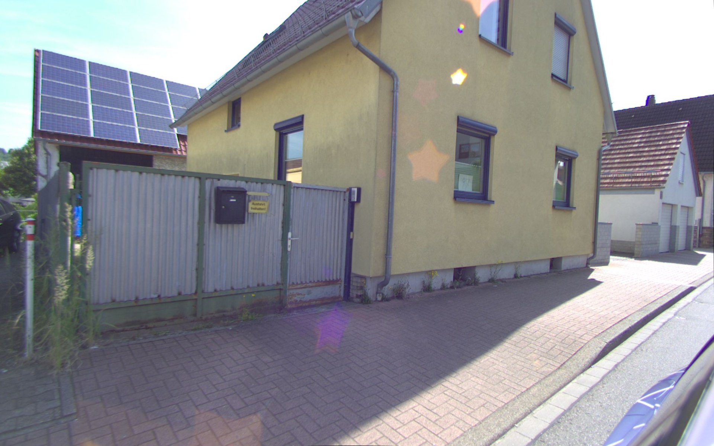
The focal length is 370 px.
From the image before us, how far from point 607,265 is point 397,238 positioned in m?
8.63

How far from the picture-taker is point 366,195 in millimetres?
5085

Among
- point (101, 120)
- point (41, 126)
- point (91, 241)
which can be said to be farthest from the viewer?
point (101, 120)

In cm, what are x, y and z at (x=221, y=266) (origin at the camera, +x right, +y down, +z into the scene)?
(-151, 53, 427)

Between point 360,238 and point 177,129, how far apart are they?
8.14 m

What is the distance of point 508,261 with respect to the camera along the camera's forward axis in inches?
290

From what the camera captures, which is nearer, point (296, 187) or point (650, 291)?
point (296, 187)

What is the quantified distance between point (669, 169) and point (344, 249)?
55.3 ft

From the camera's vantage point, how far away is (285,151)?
5833mm

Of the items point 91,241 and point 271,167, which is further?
point 271,167

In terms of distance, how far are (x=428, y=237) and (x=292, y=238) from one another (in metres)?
2.27

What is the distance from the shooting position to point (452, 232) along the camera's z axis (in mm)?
6263

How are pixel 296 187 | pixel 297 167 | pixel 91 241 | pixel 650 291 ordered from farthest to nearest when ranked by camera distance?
1. pixel 650 291
2. pixel 297 167
3. pixel 296 187
4. pixel 91 241

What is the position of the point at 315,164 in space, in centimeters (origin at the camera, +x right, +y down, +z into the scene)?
(-51, -74, 518)

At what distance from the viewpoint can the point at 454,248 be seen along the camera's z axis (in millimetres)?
6294

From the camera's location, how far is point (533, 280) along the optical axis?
24.7 feet

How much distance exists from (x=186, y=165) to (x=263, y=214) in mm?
6548

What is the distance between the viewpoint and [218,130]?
8.15 meters

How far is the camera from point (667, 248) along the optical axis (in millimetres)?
16327

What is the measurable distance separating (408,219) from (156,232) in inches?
134

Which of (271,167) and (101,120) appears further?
(101,120)

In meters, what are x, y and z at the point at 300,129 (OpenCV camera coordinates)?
(-0.77, -1.27, 5.48)

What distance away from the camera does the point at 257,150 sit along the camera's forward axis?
23.8ft
